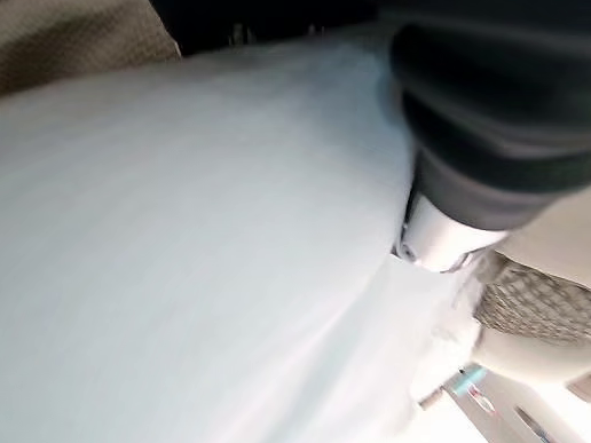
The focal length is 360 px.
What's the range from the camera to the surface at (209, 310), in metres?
0.110 metres
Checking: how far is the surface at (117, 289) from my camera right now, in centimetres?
9.6 centimetres
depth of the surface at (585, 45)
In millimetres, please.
61 millimetres
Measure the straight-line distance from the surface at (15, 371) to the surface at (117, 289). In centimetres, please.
2.8 centimetres
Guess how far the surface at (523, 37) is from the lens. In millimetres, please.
66 millimetres
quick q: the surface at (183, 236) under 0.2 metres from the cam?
yes
